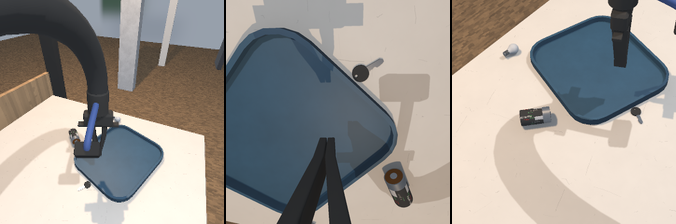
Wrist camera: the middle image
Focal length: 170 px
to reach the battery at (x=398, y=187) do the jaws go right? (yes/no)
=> yes
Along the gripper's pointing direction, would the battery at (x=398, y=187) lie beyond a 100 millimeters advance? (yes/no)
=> no
